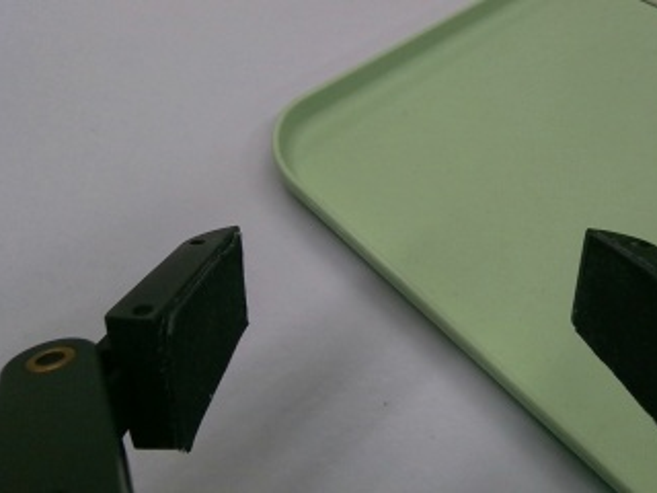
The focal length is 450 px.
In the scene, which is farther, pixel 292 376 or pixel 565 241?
pixel 565 241

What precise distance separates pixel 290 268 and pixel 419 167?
0.248 feet

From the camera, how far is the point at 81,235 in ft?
0.56

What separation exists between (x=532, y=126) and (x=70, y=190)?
0.21 metres

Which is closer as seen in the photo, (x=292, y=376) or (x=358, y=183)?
(x=292, y=376)

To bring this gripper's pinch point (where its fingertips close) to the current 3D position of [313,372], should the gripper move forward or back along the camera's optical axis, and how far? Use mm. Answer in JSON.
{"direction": "forward", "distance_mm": 39}

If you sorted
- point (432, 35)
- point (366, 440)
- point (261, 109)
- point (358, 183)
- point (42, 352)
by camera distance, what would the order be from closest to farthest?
point (42, 352)
point (366, 440)
point (358, 183)
point (261, 109)
point (432, 35)

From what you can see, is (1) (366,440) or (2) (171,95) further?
(2) (171,95)

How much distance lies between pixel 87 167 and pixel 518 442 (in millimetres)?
192

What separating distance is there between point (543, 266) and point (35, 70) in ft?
0.78

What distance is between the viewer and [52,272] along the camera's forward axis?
0.16 metres

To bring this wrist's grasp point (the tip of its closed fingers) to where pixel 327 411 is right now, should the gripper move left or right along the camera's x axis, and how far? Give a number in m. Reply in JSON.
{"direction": "left", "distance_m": 0.019}

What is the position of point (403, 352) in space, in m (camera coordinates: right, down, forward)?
(0.027, 0.038, 0.157)

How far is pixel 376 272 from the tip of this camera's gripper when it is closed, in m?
0.06

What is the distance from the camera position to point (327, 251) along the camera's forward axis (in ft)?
0.58

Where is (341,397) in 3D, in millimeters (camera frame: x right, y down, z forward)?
(5, 50, 148)

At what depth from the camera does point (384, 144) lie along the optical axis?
203mm

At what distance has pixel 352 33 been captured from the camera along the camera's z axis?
0.25 m

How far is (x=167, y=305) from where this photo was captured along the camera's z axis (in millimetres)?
70

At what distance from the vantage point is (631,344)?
0.08 m

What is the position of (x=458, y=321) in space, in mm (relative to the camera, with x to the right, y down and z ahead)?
(49, 28, 162)

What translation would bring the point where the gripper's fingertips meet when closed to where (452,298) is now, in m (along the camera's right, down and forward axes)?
(0.028, 0.012, 0.054)

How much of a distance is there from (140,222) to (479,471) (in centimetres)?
14.9

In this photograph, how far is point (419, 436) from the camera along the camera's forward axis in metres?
0.14

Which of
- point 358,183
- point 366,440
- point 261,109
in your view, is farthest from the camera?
point 261,109

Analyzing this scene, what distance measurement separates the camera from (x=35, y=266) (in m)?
0.16

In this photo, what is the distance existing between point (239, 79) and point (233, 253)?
153 millimetres
